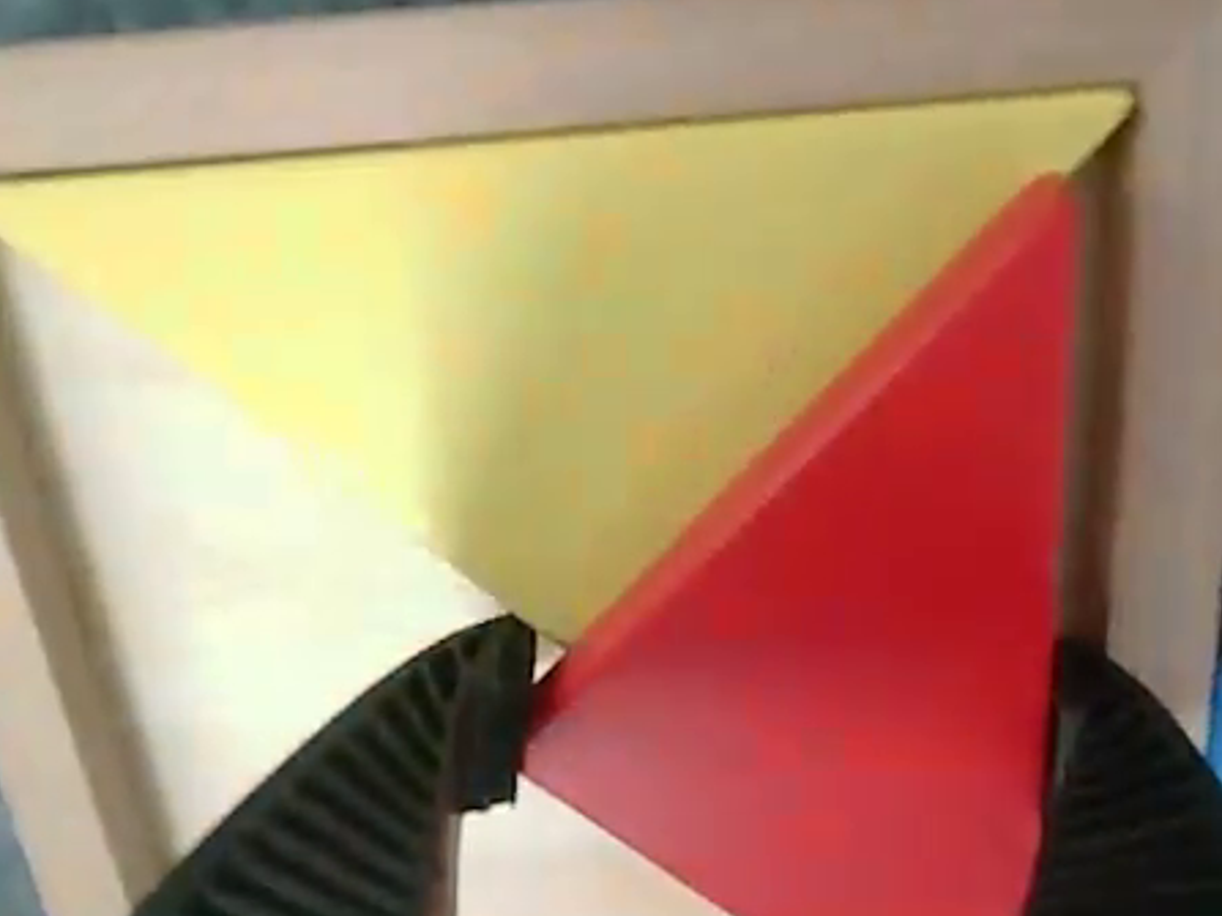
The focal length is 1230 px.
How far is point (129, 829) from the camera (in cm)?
14.0
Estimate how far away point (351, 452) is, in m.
0.12
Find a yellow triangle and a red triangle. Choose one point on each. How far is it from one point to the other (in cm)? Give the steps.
Yellow triangle: at (539, 340), depth ≈ 11.3 cm
Red triangle: at (799, 717), depth ≈ 11.4 cm
Difference across the image ≈ 4.2 cm
Depth difference = 11.4 − 11.3 = 0.1 cm
Straight-line distance = √(difference across the image² + depth difference²) = √(4.2² + 0.1²) = 4.2 cm
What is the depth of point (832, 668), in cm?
11.2
